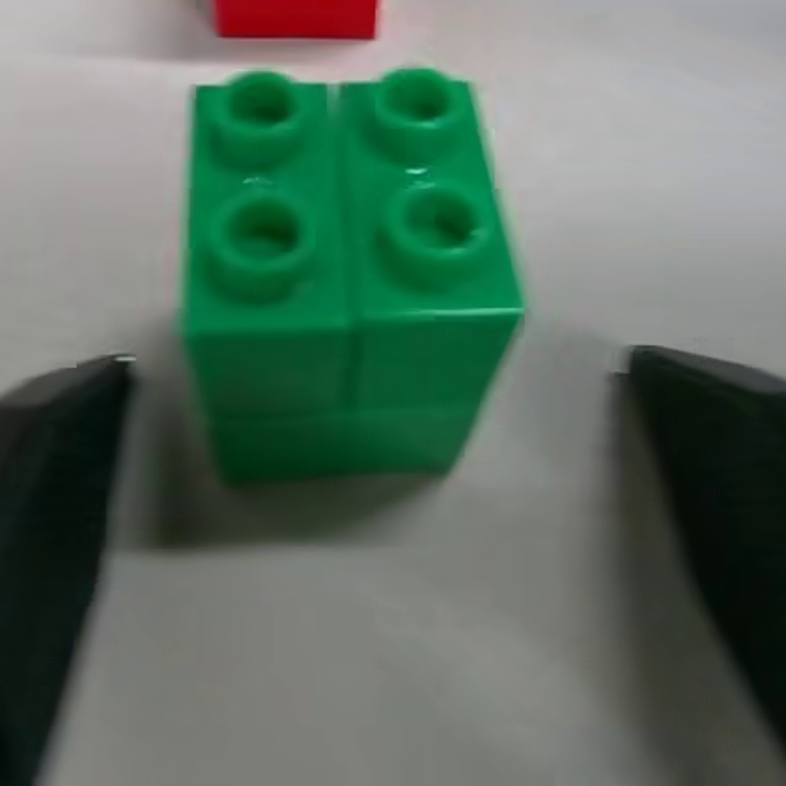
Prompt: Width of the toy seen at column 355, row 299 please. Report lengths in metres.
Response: 0.032 metres

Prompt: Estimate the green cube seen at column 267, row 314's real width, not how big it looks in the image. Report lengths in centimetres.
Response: 1.6 centimetres

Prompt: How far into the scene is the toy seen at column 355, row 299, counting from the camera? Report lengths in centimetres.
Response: 6.9 centimetres

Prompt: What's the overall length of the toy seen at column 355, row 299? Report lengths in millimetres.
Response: 46 millimetres

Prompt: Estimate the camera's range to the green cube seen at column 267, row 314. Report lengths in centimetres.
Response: 6.9 centimetres

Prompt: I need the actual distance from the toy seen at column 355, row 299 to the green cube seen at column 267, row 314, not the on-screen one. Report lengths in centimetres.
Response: 0.8 centimetres

